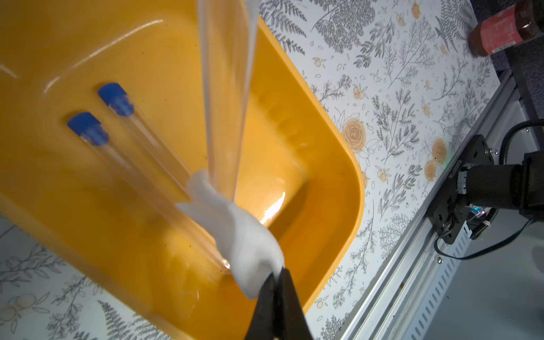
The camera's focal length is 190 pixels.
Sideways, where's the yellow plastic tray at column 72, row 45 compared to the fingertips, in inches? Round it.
For the yellow plastic tray at column 72, row 45: 5 in left.
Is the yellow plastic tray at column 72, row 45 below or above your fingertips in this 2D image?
In the 2D image, the yellow plastic tray at column 72, row 45 is above the fingertips.
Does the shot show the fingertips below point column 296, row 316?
No.
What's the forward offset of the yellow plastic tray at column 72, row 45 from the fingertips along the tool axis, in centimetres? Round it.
9 cm along the approach axis.
